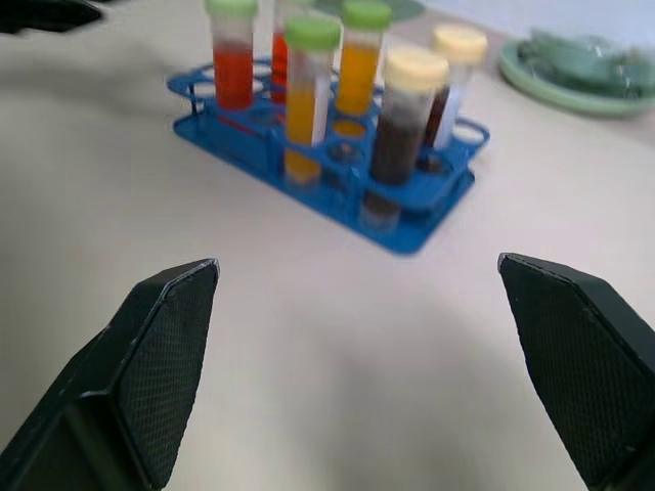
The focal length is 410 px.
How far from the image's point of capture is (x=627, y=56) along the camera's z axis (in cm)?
45.7

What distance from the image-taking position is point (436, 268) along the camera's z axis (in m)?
0.263

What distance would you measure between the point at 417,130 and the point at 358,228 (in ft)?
0.258

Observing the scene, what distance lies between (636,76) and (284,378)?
1.735 ft

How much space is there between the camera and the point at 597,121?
451 mm

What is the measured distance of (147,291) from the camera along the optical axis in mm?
73

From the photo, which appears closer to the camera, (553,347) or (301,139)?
(553,347)

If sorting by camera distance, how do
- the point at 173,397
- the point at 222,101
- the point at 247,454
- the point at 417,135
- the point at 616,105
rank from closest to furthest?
the point at 173,397
the point at 247,454
the point at 417,135
the point at 222,101
the point at 616,105

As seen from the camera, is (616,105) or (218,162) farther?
(616,105)

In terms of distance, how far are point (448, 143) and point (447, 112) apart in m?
0.026

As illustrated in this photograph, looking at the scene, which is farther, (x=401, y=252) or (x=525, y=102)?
(x=525, y=102)

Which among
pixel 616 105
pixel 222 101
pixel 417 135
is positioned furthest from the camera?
pixel 616 105

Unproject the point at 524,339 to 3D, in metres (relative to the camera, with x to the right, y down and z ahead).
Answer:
(0.045, 0.021, 0.090)

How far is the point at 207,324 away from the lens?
0.092 m

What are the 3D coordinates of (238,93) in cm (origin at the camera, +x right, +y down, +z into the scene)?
(-6.2, -11.3, 30.5)

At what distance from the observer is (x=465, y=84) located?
264 millimetres

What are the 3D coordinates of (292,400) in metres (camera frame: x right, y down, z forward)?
(-0.014, 0.074, 0.190)

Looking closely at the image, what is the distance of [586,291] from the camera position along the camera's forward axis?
7.3 centimetres

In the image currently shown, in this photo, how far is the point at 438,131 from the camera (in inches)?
11.14

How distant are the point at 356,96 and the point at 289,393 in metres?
0.221

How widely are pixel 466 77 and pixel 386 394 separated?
20.2 centimetres

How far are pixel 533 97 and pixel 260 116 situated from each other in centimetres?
36.4

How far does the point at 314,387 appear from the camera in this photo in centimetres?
19.6
